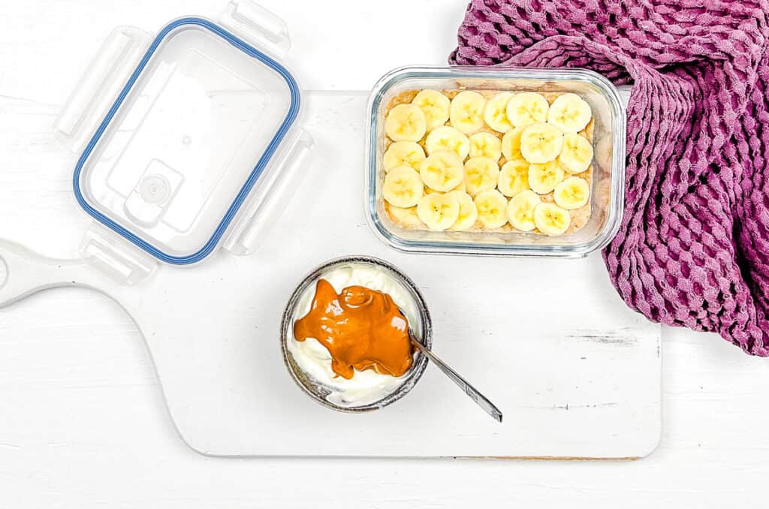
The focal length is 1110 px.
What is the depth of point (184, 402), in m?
0.911
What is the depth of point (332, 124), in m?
0.909
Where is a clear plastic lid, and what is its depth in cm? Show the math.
Position in the image: (187, 140)
Endpoints: (125, 236), (247, 43)
Apparent span = √((247 - 125)² + (236 - 43)²) = 228 px
Actual span ≈ 19.4 cm
Depth = focal length × actual span / apparent span = 1110 × 19.4 / 228 = 94.4 cm
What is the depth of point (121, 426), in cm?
93.7
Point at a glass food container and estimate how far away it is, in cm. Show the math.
Position in the image: (506, 83)
Endpoints: (367, 155), (623, 166)
Apparent span = √((623 - 367)² + (166 - 155)²) = 256 px
Actual span ≈ 20.1 cm
Depth = focal length × actual span / apparent span = 1110 × 20.1 / 256 = 87.2 cm
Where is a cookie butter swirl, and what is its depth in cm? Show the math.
Position in the image: (358, 329)
Endpoints: (311, 307), (412, 357)
Apparent span = √((412 - 311)² + (357 - 307)²) = 113 px
Actual span ≈ 8.7 cm
Depth = focal length × actual span / apparent span = 1110 × 8.7 / 113 = 85.5 cm
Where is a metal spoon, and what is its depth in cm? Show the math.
Position in the image: (459, 381)
Endpoints: (408, 335), (502, 419)
Apparent span = √((502 - 408)² + (419 - 335)²) = 126 px
Actual span ≈ 9.5 cm
Depth = focal length × actual span / apparent span = 1110 × 9.5 / 126 = 83.7 cm
